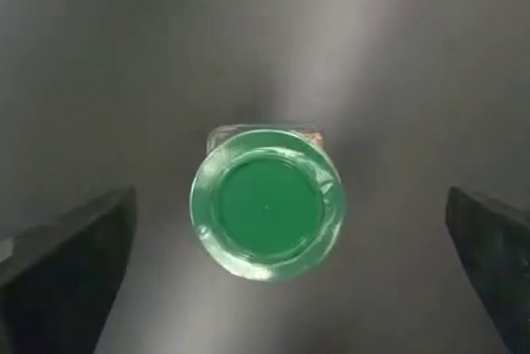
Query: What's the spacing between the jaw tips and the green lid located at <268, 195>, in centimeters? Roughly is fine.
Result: 1
